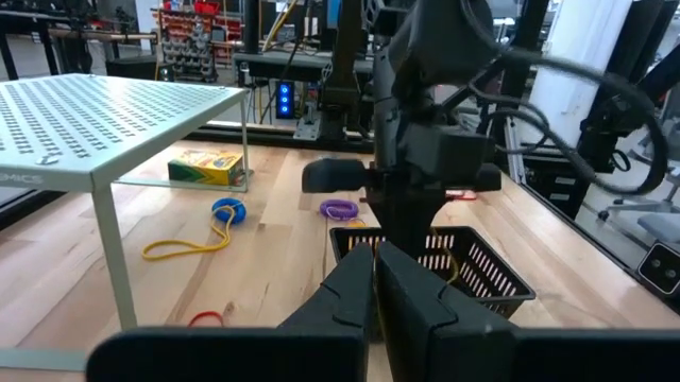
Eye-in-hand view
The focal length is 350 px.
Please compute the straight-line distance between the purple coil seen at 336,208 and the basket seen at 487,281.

23.4 cm

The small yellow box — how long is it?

11.4 cm

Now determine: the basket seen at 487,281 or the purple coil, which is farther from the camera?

the purple coil

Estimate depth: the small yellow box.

53.9 cm

